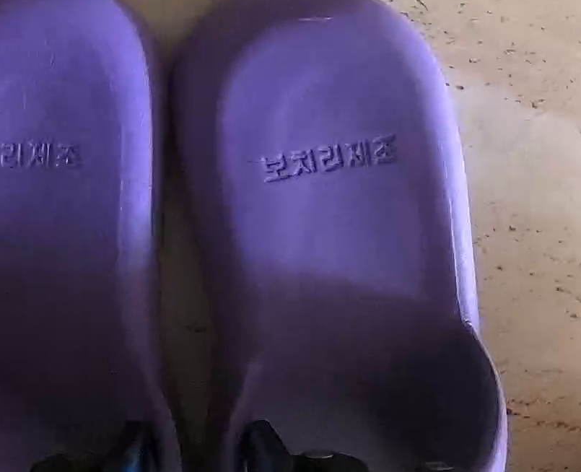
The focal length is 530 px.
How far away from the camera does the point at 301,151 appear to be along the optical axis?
0.423 feet

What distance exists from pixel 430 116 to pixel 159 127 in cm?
6.7

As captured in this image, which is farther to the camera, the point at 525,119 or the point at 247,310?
the point at 525,119

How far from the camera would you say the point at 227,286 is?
13.4 cm

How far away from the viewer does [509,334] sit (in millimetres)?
183

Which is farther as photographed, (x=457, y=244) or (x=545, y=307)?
(x=545, y=307)

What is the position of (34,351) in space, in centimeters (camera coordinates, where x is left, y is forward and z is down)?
(6.4, 12.0, 2.8)

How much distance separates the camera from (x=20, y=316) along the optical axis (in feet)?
0.391

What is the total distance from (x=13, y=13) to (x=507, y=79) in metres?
0.154

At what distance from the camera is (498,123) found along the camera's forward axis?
0.559 feet

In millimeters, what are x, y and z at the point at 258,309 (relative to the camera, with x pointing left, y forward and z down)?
(8, 132, 18)

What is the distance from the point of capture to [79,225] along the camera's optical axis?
0.121 meters

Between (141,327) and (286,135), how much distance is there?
5.9 cm

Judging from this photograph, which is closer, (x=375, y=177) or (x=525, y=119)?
(x=375, y=177)

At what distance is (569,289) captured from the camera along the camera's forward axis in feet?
0.606

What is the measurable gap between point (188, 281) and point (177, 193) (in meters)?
0.028

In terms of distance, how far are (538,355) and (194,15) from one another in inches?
6.69

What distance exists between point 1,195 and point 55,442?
0.064 metres

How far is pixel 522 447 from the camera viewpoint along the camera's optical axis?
195 mm

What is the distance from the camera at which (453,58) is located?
0.164 m

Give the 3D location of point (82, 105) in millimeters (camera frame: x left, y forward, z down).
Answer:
(48, 118, -32)
